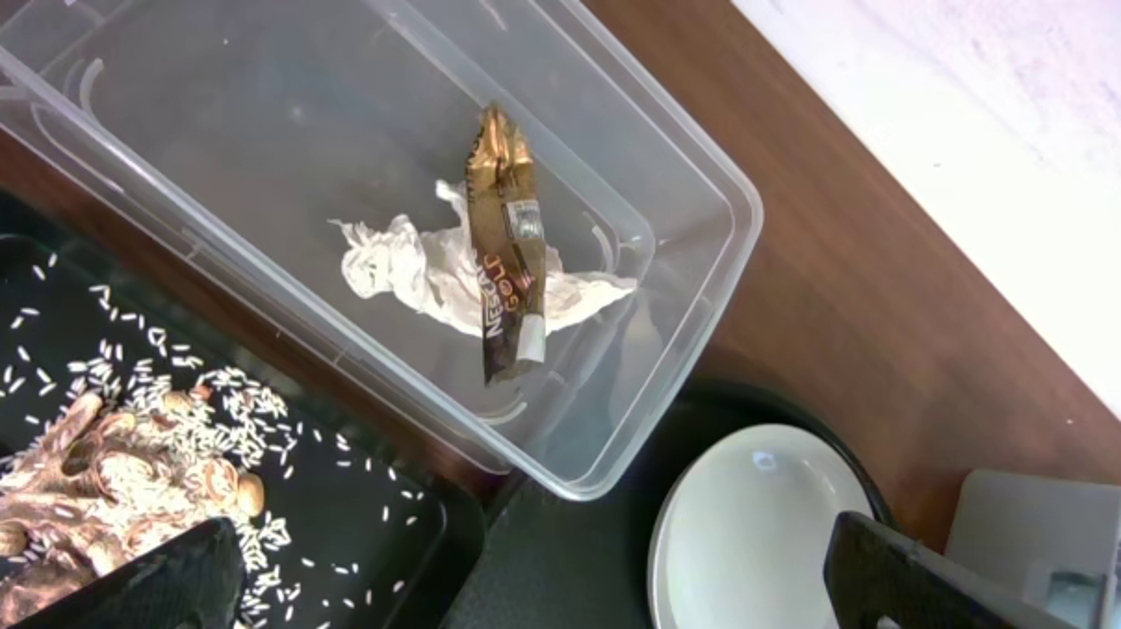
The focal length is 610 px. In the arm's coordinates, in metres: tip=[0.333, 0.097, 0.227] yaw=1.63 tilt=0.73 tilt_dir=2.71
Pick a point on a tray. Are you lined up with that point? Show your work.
Tray: pixel (383, 522)
Going straight down, the gripper lands at: (359, 472)
Gap right in the picture ≈ 0.014 m
Gap up in the picture ≈ -0.025 m
Picture right, in the arm's axes = (cos(yaw), sin(yaw)) = (cos(1.63), sin(1.63)) = (-0.059, 0.998)
Picture up, in the arm's axes = (-sin(yaw), cos(yaw)) = (-0.998, -0.059)
Move = gap right · picture right + gap up · picture up = 0.014 · (-0.059, 0.998) + (-0.025) · (-0.998, -0.059) = (0.024, 0.015) m
New position = tip + move = (0.333, 0.097) + (0.024, 0.015) = (0.357, 0.112) m
Length of the move = √(0.024² + 0.015²) = 0.028 m
Lined up (within 0.02 m)? 0.028 ≥ 0.02, so no
